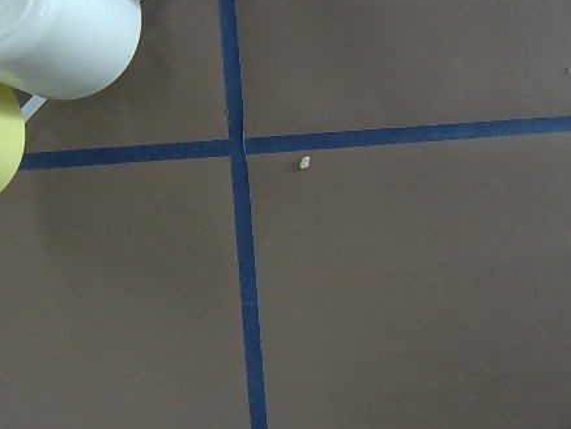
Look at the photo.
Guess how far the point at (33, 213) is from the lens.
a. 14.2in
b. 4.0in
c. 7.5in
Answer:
a
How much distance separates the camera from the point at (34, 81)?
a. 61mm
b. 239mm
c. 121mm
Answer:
b
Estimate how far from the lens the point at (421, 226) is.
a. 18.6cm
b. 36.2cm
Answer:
b
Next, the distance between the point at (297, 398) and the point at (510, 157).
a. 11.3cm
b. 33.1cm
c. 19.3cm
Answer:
c
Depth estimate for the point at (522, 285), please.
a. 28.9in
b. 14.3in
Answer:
b
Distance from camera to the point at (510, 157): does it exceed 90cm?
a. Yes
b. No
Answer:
b
